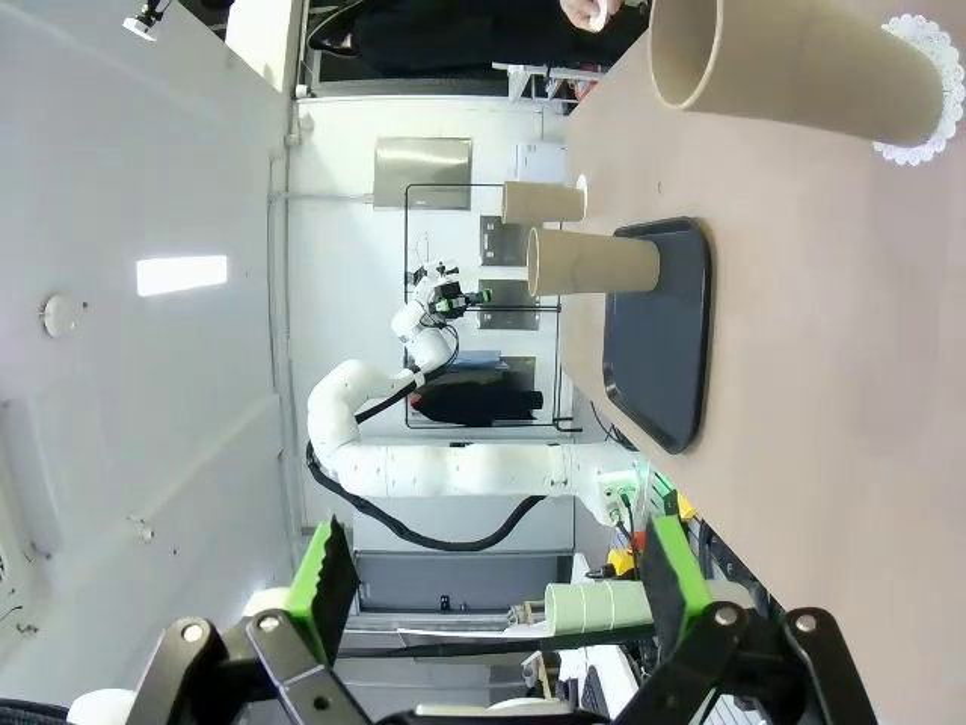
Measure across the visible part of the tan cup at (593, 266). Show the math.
Physical size ≈ 7.0 cm
Edge pixels: (593, 234), (593, 292)
Apparent size = 292 - 234 = 58 px
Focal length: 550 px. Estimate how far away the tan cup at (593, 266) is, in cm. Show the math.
Distance = focal length × physical size / apparent size = 550 × 7.0 / 58 = 66.4 cm
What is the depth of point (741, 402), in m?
0.465
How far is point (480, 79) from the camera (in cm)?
413.6
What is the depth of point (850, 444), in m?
0.312
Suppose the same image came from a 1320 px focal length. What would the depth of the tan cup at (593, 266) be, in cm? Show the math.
Distance = focal length × physical size / apparent size = 1320 × 7.0 / 58 = 159.3 cm
